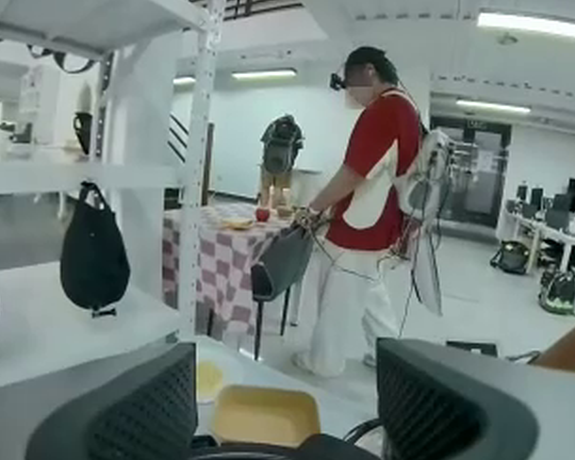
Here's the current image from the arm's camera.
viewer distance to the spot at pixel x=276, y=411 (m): 0.45
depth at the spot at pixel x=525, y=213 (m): 3.71
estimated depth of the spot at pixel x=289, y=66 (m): 4.09
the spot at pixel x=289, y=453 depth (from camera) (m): 0.19
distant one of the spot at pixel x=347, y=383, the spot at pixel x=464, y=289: spot at pixel x=464, y=289
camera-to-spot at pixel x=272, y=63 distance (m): 4.09
